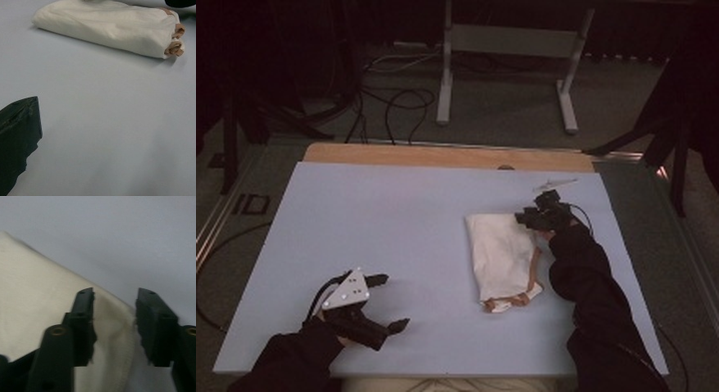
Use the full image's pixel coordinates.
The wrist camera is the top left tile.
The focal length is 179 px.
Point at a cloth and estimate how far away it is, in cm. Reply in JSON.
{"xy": [110, 25], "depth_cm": 24.6}
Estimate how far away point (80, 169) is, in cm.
13.3
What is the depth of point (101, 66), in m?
0.223
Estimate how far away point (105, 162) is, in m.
0.138
